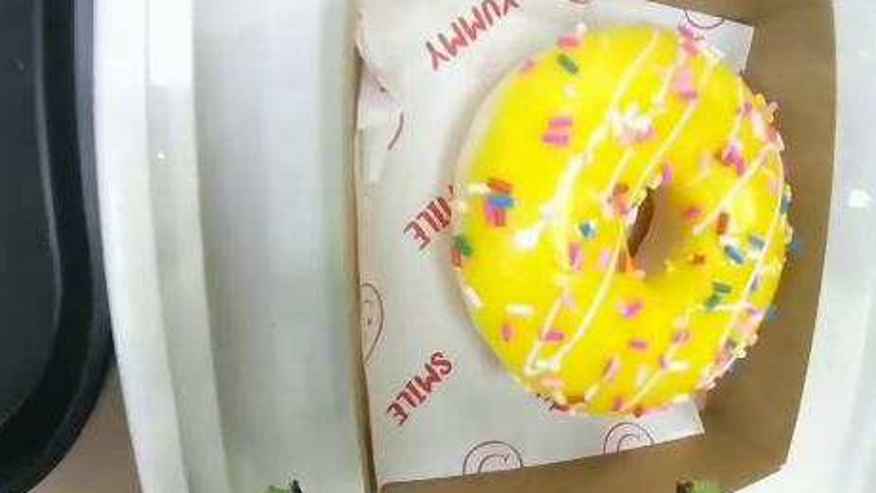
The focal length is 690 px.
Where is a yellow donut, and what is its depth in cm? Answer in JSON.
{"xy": [617, 115], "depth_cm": 13.5}
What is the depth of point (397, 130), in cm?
15.3
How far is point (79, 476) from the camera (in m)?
0.15
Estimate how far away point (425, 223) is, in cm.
16.1
